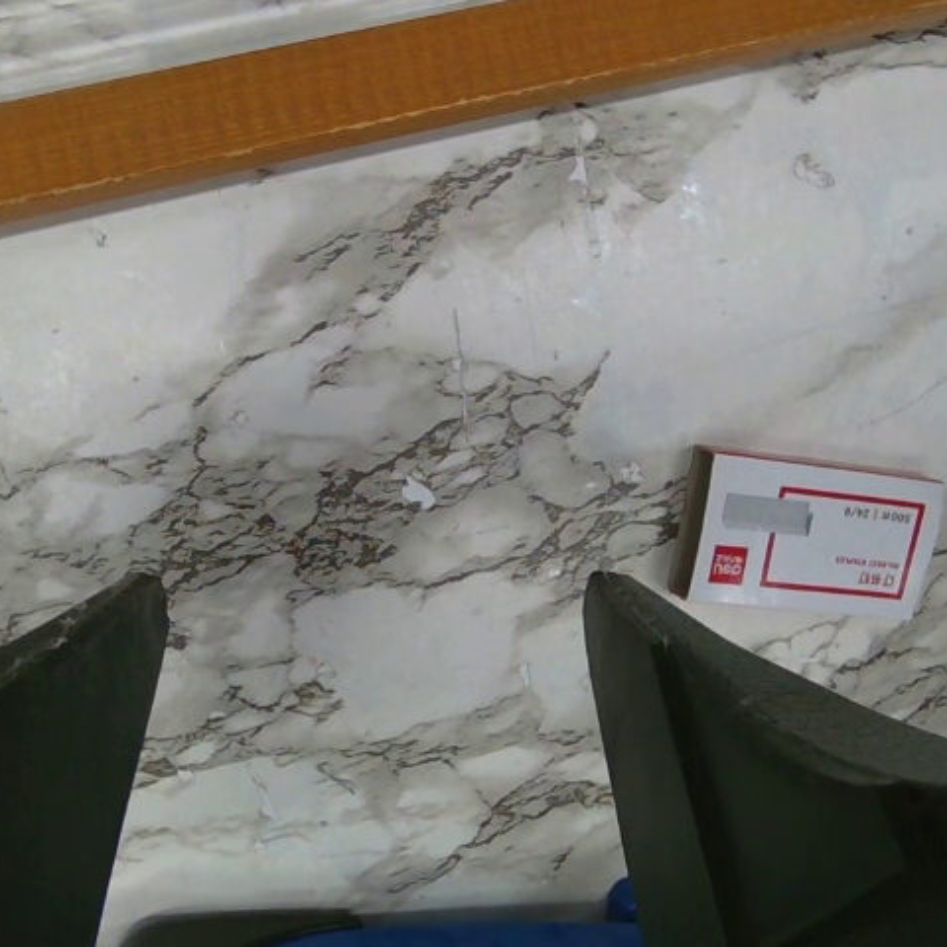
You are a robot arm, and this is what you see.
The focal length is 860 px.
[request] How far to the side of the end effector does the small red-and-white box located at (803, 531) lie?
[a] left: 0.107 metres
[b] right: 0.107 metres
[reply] [b]
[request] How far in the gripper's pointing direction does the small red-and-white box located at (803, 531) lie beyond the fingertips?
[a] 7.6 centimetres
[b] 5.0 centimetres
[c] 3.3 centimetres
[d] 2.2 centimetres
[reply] [b]
